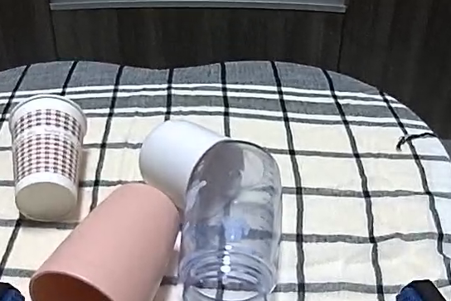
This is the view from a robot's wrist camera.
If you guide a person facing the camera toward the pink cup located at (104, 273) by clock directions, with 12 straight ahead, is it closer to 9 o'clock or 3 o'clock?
3 o'clock.
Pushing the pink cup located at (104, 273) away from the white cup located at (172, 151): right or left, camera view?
Left.
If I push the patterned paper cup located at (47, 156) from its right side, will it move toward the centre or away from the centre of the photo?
Away from the centre.
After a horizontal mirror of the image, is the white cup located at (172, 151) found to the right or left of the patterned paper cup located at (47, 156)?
Left.
